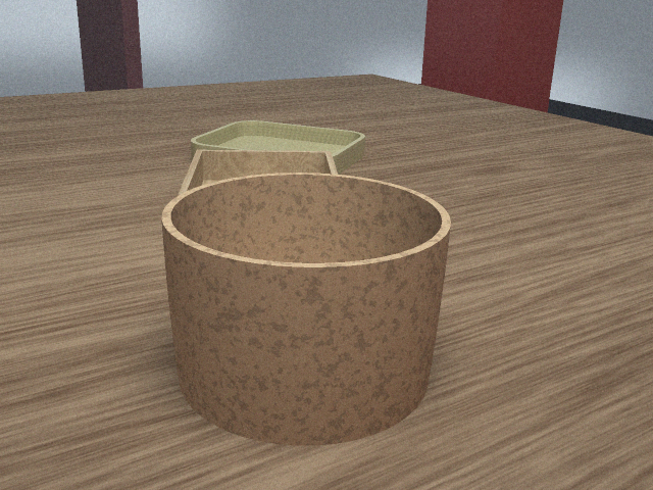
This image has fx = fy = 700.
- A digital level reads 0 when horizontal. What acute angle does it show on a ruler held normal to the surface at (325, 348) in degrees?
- 2 degrees
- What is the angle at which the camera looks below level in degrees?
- 21 degrees
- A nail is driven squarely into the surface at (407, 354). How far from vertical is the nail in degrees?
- 87 degrees
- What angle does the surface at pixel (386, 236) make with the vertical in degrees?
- 2 degrees
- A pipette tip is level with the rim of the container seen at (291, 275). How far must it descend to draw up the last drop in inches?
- 2.6 inches
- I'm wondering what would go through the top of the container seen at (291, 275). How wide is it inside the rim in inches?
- 4.1 inches
